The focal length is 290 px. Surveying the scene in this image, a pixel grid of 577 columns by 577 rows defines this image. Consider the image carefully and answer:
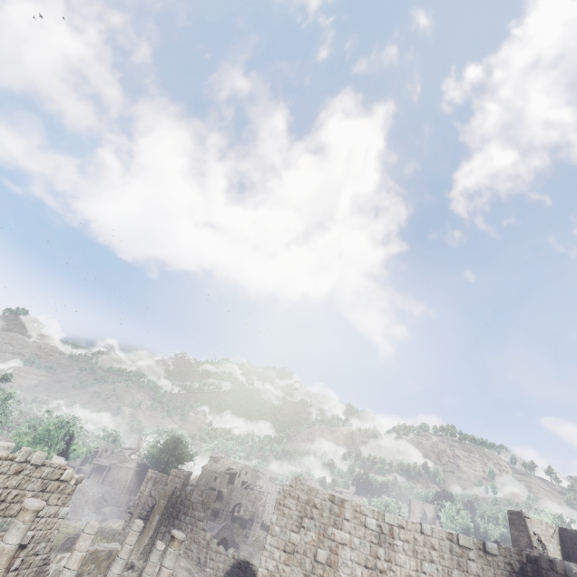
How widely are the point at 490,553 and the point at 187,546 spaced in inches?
741

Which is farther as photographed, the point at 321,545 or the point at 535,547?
the point at 535,547

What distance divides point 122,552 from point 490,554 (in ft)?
52.3

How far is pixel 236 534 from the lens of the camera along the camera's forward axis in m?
50.8

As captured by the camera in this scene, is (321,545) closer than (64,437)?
Yes

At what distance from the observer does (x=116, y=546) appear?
55.5 feet

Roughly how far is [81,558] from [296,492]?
8.39 m

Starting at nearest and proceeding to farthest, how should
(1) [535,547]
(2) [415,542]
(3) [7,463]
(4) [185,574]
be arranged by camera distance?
(3) [7,463] < (2) [415,542] < (4) [185,574] < (1) [535,547]

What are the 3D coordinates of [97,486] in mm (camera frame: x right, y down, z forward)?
(-37612, 39262, 57168)

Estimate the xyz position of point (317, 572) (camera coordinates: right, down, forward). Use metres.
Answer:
(1.17, 11.68, 11.87)

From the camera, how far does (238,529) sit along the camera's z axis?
174 feet

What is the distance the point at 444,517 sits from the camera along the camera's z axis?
6965cm

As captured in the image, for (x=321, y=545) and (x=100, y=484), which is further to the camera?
(x=100, y=484)

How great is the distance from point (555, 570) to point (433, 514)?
81.3 meters

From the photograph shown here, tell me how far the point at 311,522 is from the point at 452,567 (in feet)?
18.8

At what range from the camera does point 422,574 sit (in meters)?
11.6

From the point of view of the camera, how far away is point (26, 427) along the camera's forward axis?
2632 cm

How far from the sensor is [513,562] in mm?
11602

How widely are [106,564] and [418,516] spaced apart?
268 ft

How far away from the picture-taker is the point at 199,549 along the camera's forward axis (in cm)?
2005

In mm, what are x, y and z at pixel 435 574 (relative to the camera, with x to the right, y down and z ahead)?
(5885, 11466, 11578)

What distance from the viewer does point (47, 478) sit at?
11832 millimetres

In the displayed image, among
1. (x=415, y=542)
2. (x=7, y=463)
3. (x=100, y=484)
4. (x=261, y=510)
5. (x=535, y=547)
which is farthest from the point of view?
(x=100, y=484)
